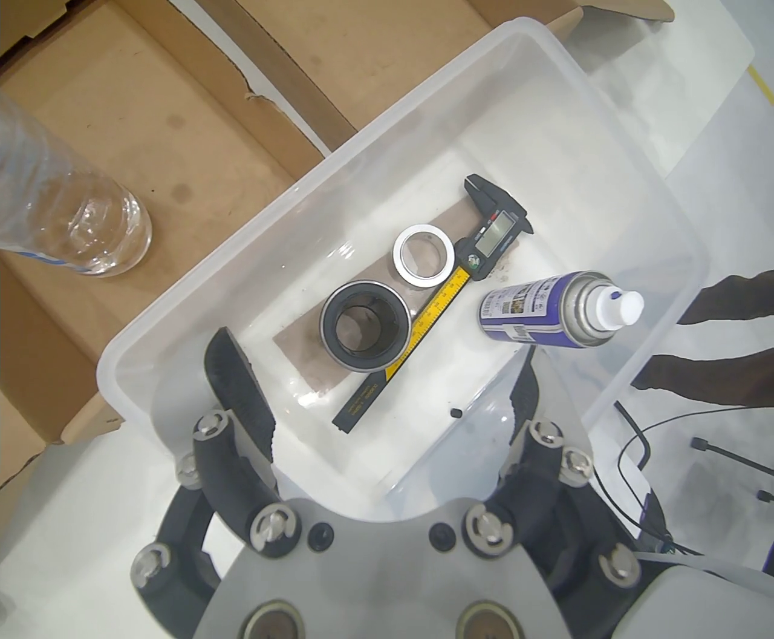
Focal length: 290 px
What gripper opening do I need for the spray can seen at (x=578, y=309), in millimeters? Just the number.
40
Range to the spray can seen at (x=578, y=309), in millimeters? Just the number.
149
What is the longest measurement of the spray can seen at (x=578, y=309), in millimeters? Just the number.
108
